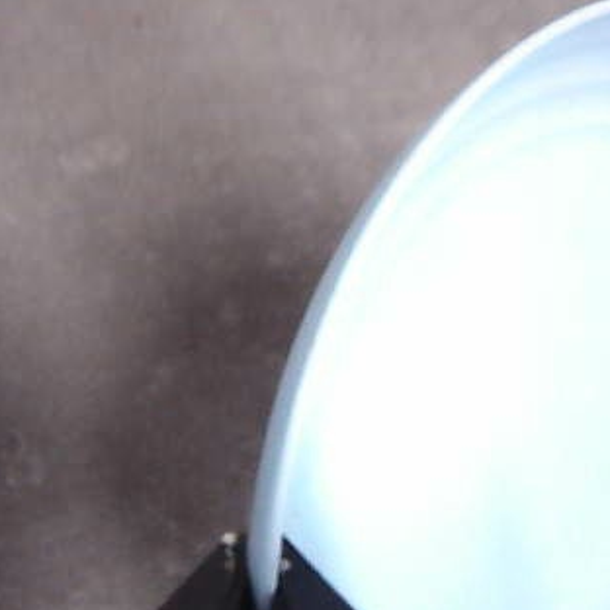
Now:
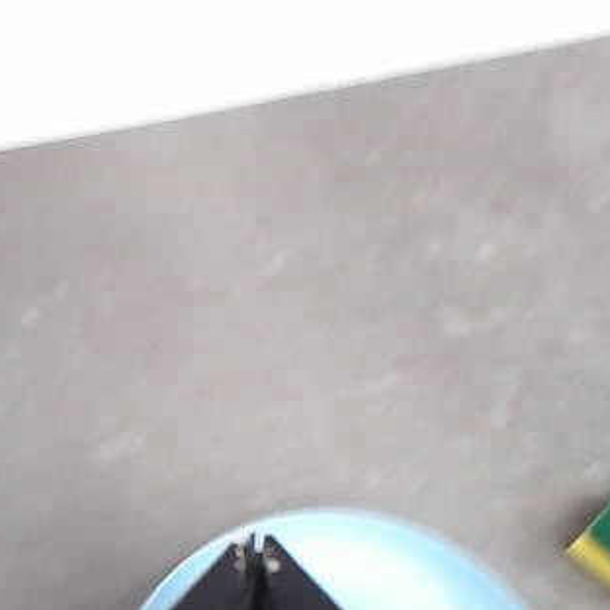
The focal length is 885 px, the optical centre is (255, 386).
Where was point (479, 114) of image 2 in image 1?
out of view
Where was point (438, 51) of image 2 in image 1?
out of view
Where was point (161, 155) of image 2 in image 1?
out of view
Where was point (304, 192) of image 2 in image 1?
out of view
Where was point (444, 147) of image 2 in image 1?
out of view
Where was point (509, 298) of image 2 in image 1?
hidden
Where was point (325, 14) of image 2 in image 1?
out of view
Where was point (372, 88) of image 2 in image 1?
out of view
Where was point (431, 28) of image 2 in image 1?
out of view
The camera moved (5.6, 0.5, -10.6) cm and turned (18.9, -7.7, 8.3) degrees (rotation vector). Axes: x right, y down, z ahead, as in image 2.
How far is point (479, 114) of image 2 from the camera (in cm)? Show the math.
Match in image 1: out of view, so can't triangulate
Depth ≈ 81.5 cm
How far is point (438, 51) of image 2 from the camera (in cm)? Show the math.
Match in image 1: out of view, so can't triangulate
Depth ≈ 83.3 cm
